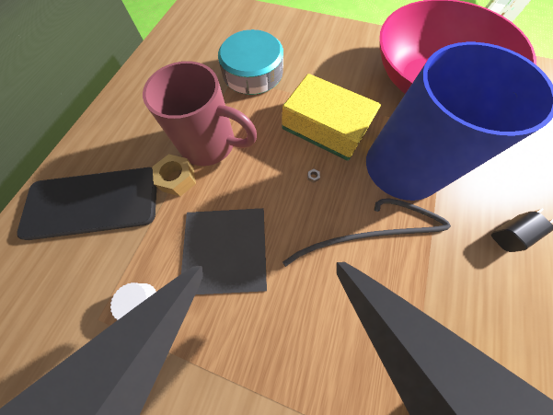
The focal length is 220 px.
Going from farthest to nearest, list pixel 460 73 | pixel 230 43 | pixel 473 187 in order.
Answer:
pixel 230 43 > pixel 473 187 > pixel 460 73

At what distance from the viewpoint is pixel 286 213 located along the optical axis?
0.243m

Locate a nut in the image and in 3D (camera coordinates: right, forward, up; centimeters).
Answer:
(315, 173), at (4.4, 25.7, 3.9)

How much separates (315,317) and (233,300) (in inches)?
3.09

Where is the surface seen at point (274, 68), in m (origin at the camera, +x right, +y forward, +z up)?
(-0.003, 0.276, 0.173)

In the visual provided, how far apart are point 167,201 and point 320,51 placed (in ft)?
1.000

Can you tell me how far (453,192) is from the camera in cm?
25.2

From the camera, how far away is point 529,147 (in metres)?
0.271

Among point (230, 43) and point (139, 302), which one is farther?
point (230, 43)

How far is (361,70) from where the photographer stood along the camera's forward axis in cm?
31.6

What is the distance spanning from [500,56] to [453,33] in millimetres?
194

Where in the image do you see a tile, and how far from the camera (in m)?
(226, 249), 0.228 m

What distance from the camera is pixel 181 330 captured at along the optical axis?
205 mm

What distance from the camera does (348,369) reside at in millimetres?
195

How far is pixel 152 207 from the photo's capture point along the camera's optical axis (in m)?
0.239

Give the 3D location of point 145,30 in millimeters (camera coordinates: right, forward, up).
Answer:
(-865, 1436, 1164)

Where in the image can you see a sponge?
[328, 116]

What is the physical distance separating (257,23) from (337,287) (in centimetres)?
40.6

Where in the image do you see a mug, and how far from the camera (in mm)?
(202, 125), 206 mm

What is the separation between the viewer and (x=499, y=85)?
186 mm

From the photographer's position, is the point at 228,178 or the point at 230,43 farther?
the point at 230,43

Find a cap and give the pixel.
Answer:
(130, 298)
